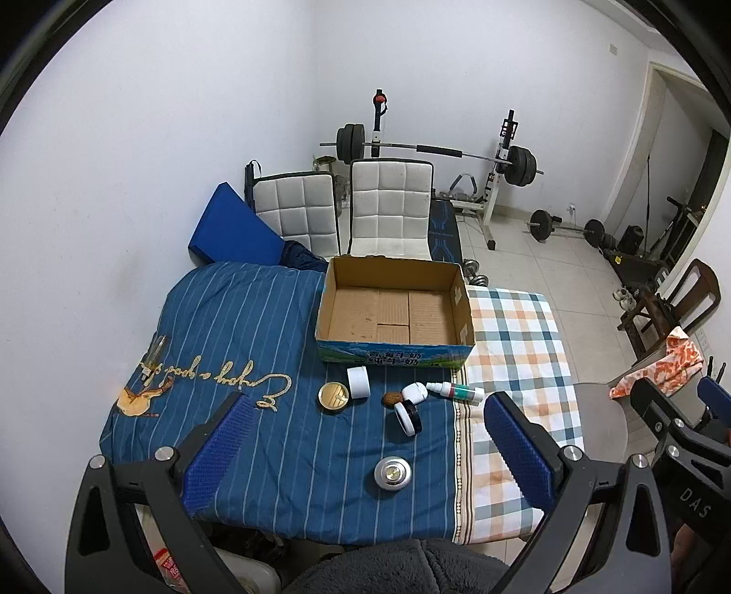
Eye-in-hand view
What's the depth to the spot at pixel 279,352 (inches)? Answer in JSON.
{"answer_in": 24.9}
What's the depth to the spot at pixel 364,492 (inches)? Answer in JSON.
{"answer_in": 17.4}
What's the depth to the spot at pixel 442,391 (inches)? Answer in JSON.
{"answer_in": 22.2}
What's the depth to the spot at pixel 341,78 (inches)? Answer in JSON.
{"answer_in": 61.2}
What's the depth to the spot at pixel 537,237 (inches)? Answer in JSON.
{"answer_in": 83.1}
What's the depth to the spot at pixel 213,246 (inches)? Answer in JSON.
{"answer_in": 32.0}
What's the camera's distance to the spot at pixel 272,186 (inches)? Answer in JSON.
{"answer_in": 41.7}
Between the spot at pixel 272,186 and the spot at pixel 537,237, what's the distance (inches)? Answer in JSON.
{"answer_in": 85.8}
